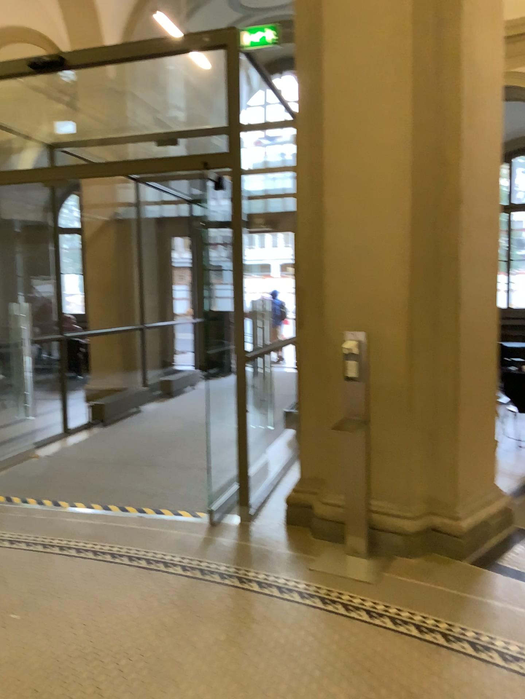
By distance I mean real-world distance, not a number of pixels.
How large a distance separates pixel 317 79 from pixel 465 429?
2.32 m

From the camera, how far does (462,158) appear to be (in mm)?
3346

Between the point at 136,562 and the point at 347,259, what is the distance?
2.21m

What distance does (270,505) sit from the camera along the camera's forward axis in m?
4.25

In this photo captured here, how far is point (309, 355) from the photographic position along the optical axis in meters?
3.90

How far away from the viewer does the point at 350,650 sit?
256 cm

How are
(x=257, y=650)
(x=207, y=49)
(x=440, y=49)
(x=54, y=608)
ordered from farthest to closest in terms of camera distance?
(x=207, y=49), (x=440, y=49), (x=54, y=608), (x=257, y=650)

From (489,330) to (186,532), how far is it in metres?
2.35

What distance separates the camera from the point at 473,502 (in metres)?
3.59

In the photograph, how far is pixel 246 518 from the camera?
12.7 feet

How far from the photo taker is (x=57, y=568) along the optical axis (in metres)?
3.39

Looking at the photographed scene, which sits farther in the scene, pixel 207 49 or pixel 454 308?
pixel 207 49

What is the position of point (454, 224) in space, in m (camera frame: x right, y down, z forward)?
(1.10, -0.71, 3.37)

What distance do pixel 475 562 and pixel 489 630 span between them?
0.70 meters

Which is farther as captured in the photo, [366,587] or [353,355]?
[353,355]

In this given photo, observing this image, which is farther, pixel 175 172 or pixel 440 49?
pixel 175 172

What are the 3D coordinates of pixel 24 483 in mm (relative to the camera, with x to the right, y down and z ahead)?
(-1979, 1127, 4828)

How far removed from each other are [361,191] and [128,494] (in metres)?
2.85

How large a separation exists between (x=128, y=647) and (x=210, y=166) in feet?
9.68

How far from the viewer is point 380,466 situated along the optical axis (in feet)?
11.8

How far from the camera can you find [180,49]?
3.88m

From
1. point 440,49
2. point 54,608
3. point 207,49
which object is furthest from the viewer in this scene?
point 207,49

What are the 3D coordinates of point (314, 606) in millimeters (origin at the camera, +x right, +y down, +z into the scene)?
(254, 1295, 2914)
